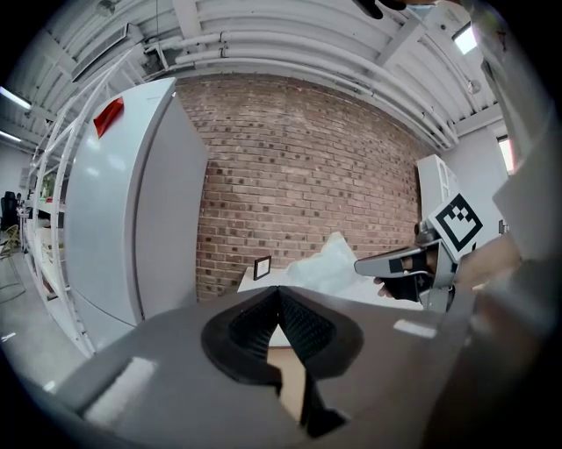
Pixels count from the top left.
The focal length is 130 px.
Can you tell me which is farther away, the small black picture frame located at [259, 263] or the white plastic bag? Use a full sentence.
Between the small black picture frame located at [259, 263] and the white plastic bag, the more distant from the lens is the small black picture frame.
